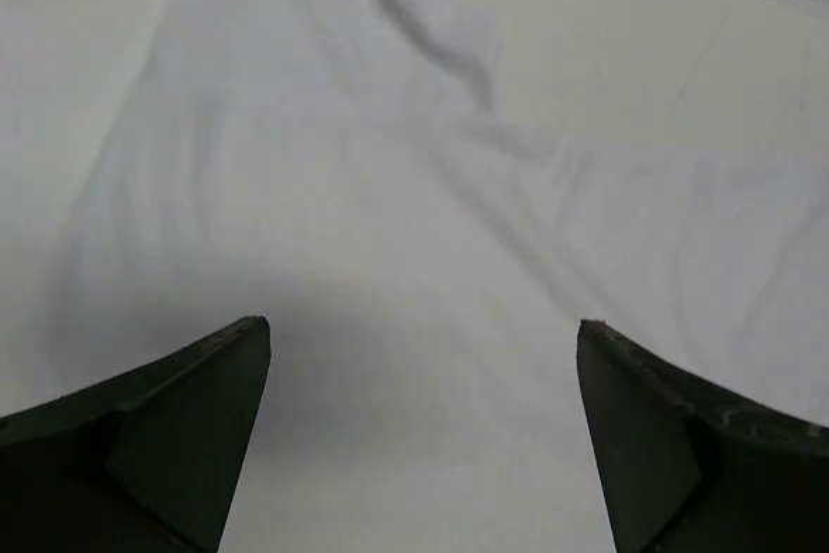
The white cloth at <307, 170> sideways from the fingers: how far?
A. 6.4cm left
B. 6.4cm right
A. 6.4cm left
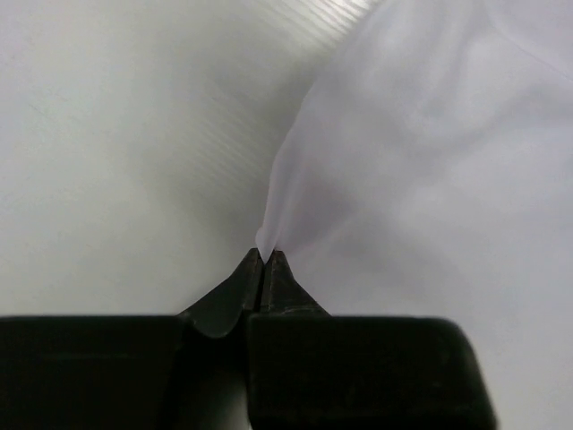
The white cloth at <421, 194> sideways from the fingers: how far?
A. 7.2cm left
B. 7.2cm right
B. 7.2cm right
